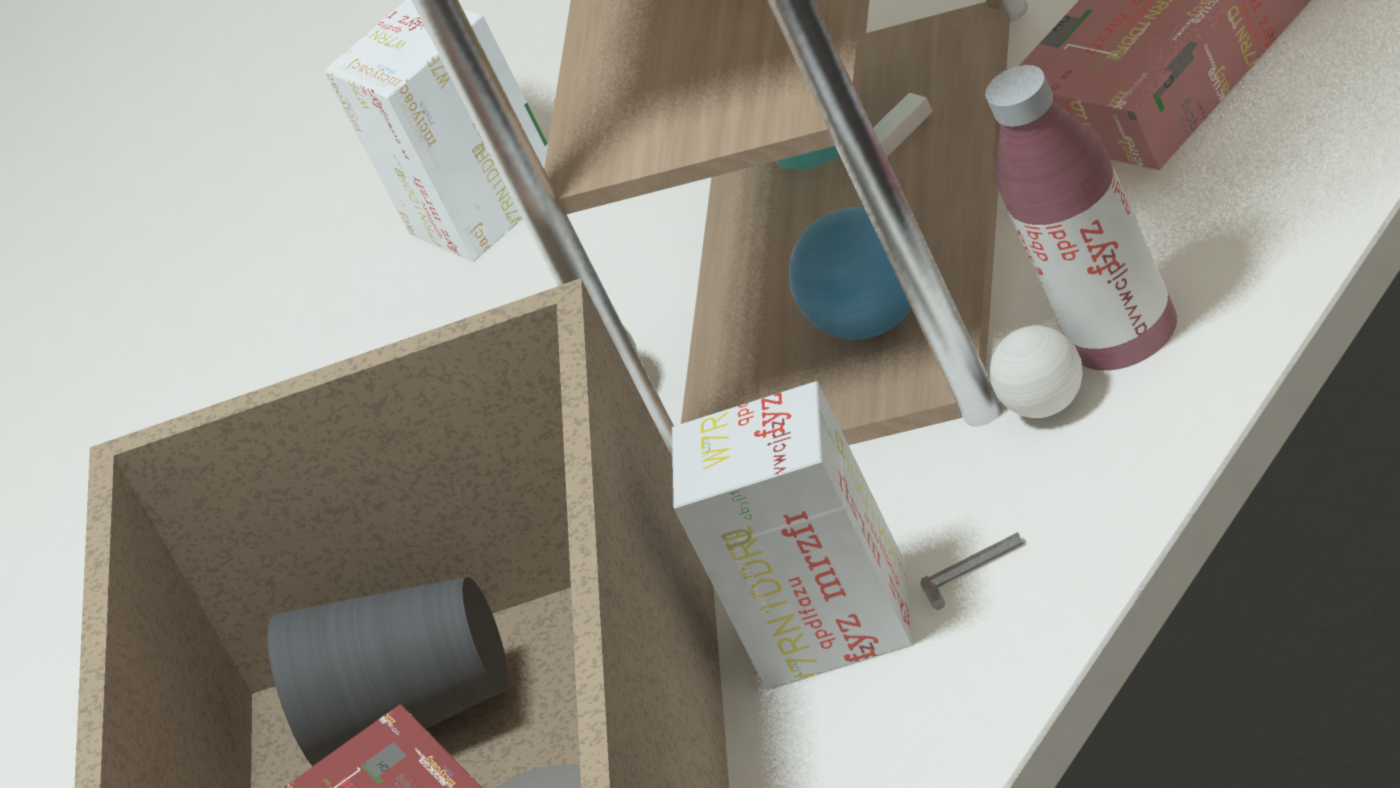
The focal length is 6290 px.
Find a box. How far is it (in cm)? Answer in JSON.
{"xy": [430, 132], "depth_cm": 334.2}
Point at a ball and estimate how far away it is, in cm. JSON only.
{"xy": [846, 277], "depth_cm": 314.1}
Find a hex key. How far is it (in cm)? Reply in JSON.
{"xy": [965, 567], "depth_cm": 303.2}
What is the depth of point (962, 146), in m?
3.279
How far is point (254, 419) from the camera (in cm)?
306.3
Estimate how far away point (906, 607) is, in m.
3.025
